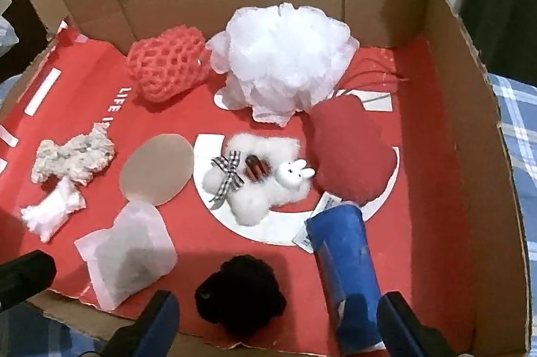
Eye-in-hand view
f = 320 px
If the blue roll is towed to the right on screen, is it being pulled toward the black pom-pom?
no
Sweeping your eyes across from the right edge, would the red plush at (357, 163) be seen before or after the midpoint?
before
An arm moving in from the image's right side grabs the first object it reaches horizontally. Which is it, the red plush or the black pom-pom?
the red plush
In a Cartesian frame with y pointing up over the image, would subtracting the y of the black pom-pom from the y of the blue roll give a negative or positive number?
positive
